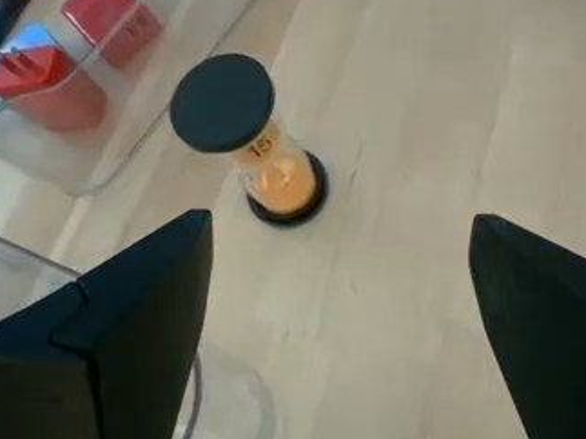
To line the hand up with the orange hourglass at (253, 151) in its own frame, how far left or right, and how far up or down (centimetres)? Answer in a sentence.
It's 2.4 cm left and 3.7 cm down in the gripper's frame.
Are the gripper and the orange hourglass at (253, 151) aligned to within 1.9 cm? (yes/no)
no
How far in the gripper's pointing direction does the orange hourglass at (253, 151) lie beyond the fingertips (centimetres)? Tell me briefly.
Something like 13.8 cm.
